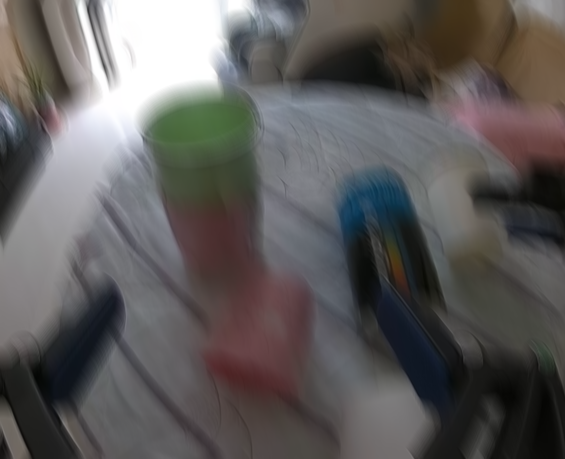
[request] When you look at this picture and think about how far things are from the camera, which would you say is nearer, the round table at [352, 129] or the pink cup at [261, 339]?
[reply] the pink cup
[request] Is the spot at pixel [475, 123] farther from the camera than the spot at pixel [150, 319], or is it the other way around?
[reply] the spot at pixel [475, 123]
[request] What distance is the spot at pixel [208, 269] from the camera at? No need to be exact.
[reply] about 9 in
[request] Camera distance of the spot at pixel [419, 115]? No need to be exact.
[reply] about 15 in
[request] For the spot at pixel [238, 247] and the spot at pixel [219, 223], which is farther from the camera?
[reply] the spot at pixel [238, 247]
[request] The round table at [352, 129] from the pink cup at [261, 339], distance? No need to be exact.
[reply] about 12 in
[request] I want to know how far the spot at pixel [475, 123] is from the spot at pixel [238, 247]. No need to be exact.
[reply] about 32 in
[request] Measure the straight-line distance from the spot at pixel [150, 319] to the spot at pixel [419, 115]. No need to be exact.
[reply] about 17 in
